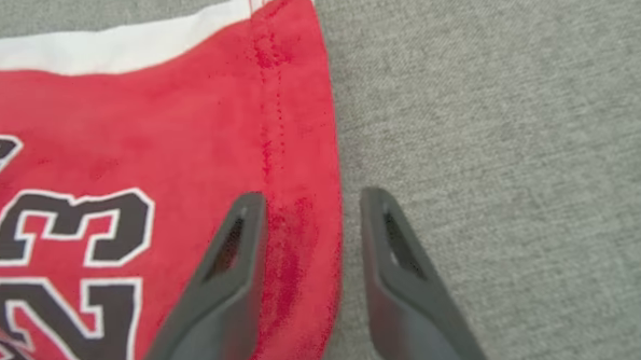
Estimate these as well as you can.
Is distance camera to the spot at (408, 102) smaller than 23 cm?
Yes
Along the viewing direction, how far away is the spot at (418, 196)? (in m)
0.121 m or so.
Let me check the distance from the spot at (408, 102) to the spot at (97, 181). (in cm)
I get 7.6 cm.
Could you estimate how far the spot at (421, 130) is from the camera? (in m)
That's 0.130 m.
